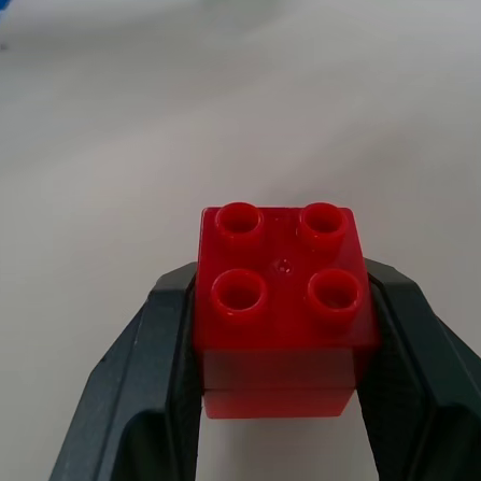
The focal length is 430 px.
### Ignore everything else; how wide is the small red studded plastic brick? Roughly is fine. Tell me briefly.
About 30 mm, judging by the image.

